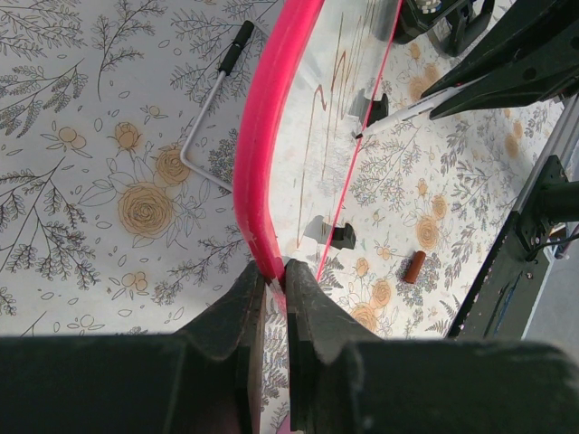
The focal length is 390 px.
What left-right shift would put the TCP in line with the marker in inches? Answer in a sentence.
To line the gripper up with the marker, it needs to move 4.5 inches to the right.
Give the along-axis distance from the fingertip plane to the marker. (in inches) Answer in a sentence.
The gripper's remaining advance to be level with the marker is 7.0 inches.
